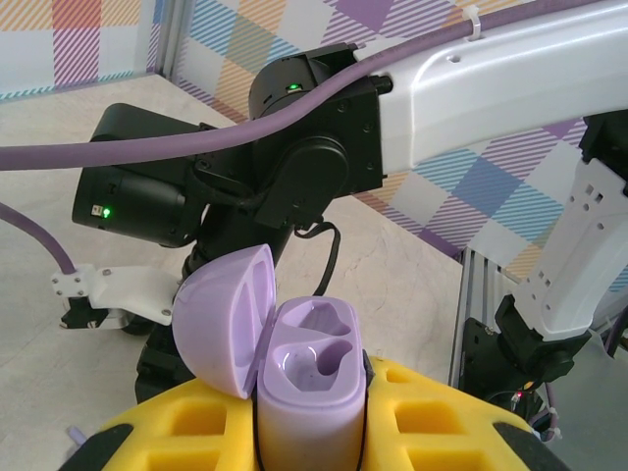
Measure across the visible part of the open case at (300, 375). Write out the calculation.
True size ≈ 4.5 cm
Edge pixels: (212, 263), (359, 451)
Apparent size = √((359 − 212)² + (451 − 263)²) = 239 px
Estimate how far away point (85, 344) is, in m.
0.34
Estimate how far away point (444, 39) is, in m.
0.19
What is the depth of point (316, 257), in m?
0.56
